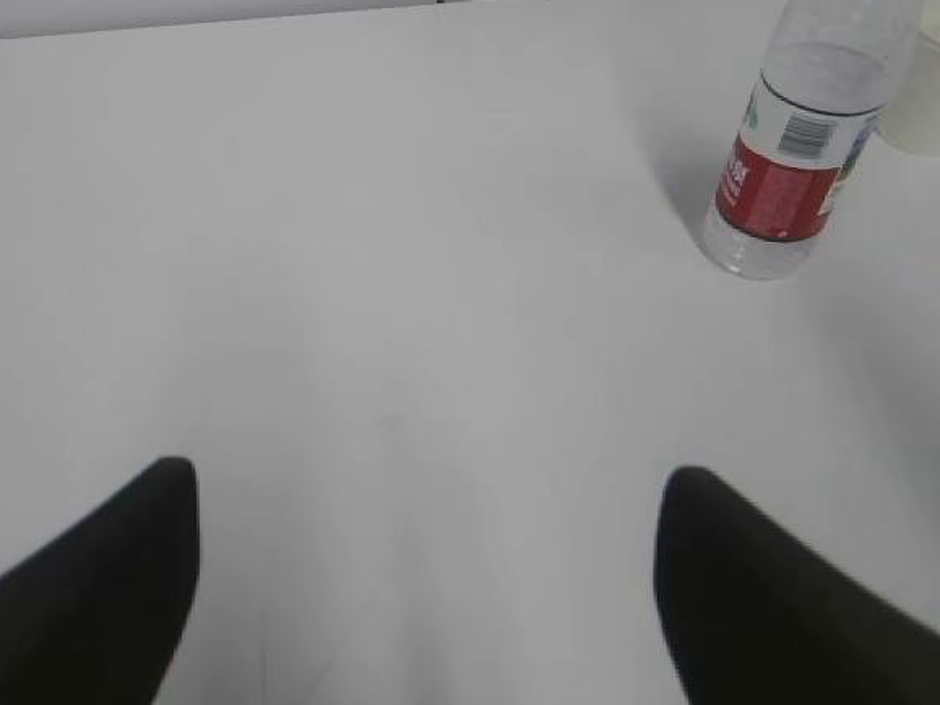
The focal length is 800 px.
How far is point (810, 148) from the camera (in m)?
0.40
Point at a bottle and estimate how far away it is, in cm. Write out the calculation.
Location: (840, 47)
Opposite edges: (762, 68), (877, 121)
Size in pixels = √((877 - 762)² + (121 - 68)²) = 127 px
True size ≈ 6.0 cm
Depth = focal length × true size / size in pixels = 800 × 6.0 / 127 = 37.8 cm
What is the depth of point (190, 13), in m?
0.69
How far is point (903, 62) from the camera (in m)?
0.37
